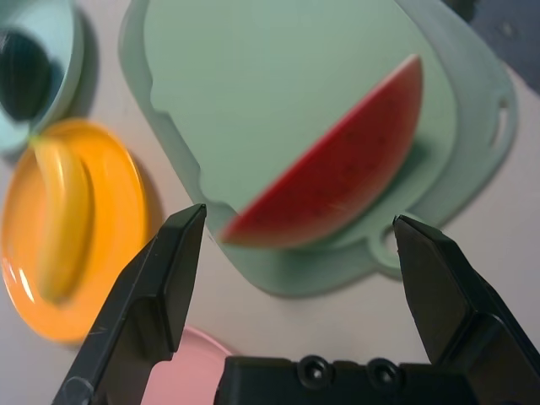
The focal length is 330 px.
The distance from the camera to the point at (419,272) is 10.3 cm.
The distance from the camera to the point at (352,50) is 23.5 cm.
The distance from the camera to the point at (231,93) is 27.9 cm.
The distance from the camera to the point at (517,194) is 18.5 cm.
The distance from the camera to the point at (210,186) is 27.7 cm.
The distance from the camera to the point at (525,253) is 18.1 cm.
